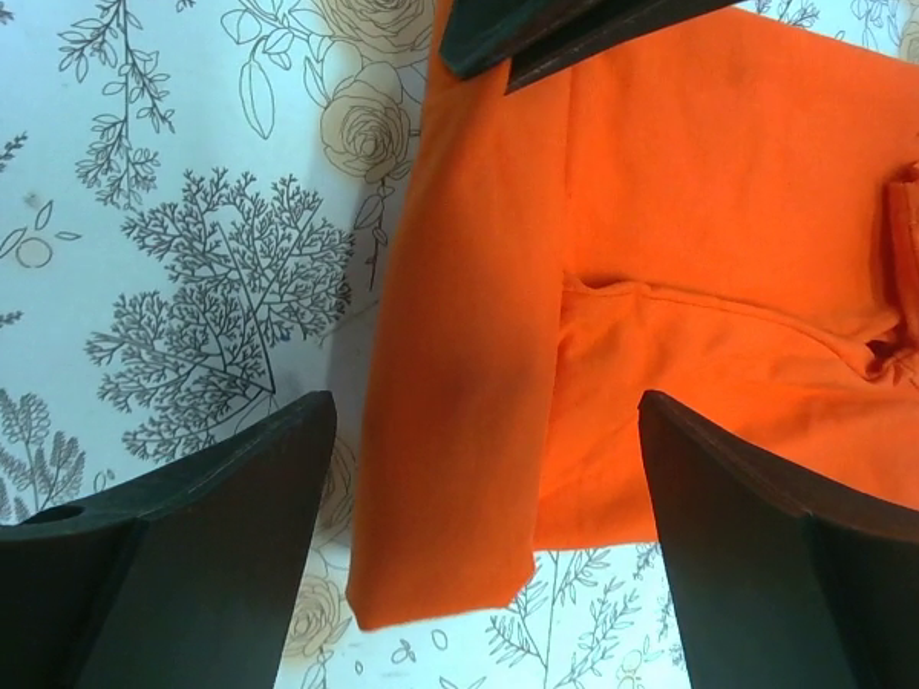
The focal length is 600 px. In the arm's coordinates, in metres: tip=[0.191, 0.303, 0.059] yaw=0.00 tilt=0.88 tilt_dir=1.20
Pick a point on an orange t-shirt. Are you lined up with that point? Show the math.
Orange t-shirt: pixel (696, 218)
Going straight down, the gripper lands at: (480, 403)
Offset right in the picture ≈ 0.097 m
Offset up in the picture ≈ 0.053 m
Picture right, in the arm's axes = (cos(yaw), sin(yaw)) = (cos(0.00), sin(0.00)) = (1.000, 0.000)
Picture up, in the arm's axes = (-sin(yaw), cos(yaw)) = (0.000, 1.000)
Move = offset right × picture right + offset up × picture up = 0.097 × (1.000, 0.000) + 0.053 × (0.000, 1.000) = (0.097, 0.053) m
Goal = tip + move = (0.191, 0.303) + (0.097, 0.053) = (0.288, 0.356) m
Length of the move = √(0.097² + 0.053²) = 0.111 m
Lined up (within 0.02 m)? 0.111 ≥ 0.02, so no
